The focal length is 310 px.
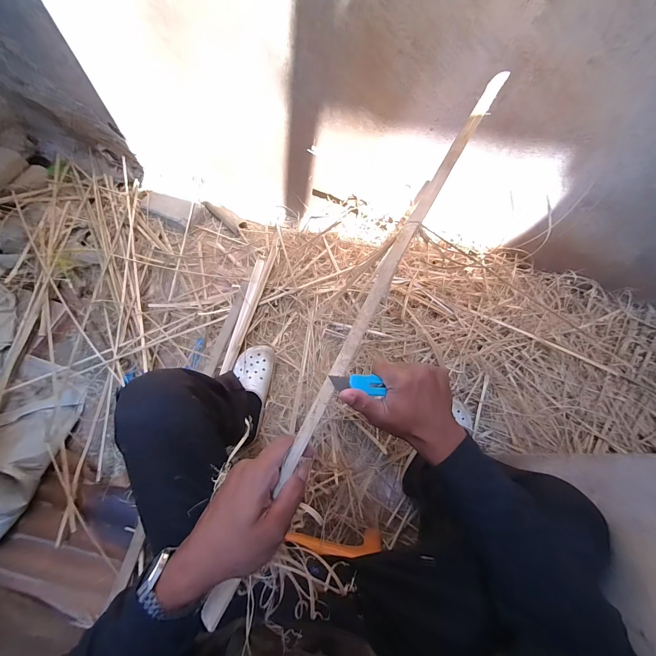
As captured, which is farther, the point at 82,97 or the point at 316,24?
the point at 82,97

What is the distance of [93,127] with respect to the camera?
3.449 ft

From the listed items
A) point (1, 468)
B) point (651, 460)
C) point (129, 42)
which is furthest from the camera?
point (129, 42)

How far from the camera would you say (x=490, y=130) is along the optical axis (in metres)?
0.65

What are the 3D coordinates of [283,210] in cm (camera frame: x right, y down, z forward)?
(-15.9, -41.8, 110.4)

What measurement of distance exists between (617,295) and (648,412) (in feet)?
1.04

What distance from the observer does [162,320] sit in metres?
0.96

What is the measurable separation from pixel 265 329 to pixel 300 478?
0.66 meters

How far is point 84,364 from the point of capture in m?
0.88

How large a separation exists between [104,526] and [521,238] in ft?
4.19

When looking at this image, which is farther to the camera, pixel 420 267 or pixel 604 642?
pixel 420 267

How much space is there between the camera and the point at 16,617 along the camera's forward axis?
0.62 meters

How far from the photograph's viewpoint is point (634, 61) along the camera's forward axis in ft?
1.61

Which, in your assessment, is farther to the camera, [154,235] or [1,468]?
[154,235]

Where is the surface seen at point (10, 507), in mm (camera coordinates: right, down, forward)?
(-721, 409, 706)

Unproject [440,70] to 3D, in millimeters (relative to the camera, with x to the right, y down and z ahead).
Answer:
(215, -493, 596)

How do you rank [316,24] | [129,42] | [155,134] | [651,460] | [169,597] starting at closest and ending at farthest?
[169,597], [651,460], [316,24], [129,42], [155,134]

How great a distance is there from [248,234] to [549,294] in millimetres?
945

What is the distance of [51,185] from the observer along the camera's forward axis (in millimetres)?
1108

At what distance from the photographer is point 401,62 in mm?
603

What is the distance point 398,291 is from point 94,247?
1.01m

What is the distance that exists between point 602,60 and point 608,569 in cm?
72.8

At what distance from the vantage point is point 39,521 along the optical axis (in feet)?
2.40
